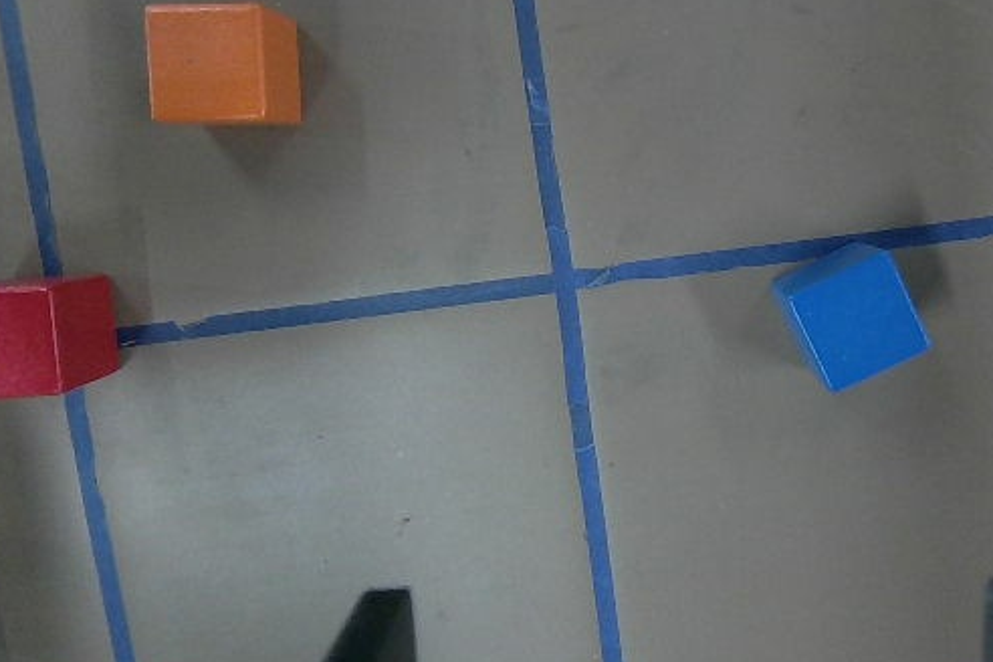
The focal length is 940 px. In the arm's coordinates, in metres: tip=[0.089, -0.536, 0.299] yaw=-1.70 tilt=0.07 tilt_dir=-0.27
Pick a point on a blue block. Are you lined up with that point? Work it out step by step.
Blue block: pixel (850, 311)
Spot straight below the gripper: (644, 360)
Error right in the picture ≈ 0.088 m
Error up in the picture ≈ 0.027 m
Picture right, in the arm's axes = (cos(yaw), sin(yaw)) = (cos(-1.70), sin(-1.70)) = (-0.129, -0.992)
Picture up, in the arm's axes = (-sin(yaw), cos(yaw)) = (0.992, -0.129)
Move = error right · picture right + error up · picture up = 0.088 · (-0.129, -0.992) + 0.027 · (0.992, -0.129) = (0.015, -0.091) m
Goal = tip + move = (0.089, -0.536) + (0.015, -0.091) = (0.104, -0.627) m
Distance to move = √(0.015² + (-0.091)²) = 0.092 m
Lined up (within 0.02 m)? 0.092 ≥ 0.02, so no
